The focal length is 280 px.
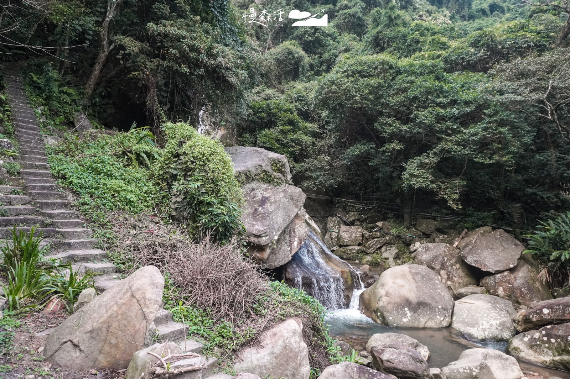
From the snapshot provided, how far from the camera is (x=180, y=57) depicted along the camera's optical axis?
27.8ft

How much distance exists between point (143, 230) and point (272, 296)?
8.74 feet

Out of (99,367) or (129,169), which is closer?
(99,367)

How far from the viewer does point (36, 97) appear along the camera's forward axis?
7570mm

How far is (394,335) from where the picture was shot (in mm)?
6281

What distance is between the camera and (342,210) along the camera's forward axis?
1437 centimetres

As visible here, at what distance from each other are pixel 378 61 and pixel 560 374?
1091cm

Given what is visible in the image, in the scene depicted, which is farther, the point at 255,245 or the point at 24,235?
the point at 255,245

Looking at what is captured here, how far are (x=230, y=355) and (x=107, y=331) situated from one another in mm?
1389

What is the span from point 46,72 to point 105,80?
186cm

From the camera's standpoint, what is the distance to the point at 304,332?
4.22 m

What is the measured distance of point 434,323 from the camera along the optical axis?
7.55 metres

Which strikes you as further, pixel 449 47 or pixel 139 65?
pixel 449 47

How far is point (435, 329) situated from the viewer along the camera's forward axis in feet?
24.5

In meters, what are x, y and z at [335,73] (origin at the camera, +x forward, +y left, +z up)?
(12.41, -2.22, 5.12)

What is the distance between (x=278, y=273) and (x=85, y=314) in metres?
5.88

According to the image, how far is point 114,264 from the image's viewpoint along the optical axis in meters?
4.37

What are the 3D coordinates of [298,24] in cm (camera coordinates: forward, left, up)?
(2142, -104, 1257)

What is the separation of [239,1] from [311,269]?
24721mm

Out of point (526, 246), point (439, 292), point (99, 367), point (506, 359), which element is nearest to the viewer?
point (99, 367)

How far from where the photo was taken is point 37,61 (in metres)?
8.12

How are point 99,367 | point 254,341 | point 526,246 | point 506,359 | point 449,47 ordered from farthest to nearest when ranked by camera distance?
point 449,47
point 526,246
point 506,359
point 254,341
point 99,367

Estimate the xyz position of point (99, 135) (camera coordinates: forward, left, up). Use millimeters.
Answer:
(7746, 5076, 1485)
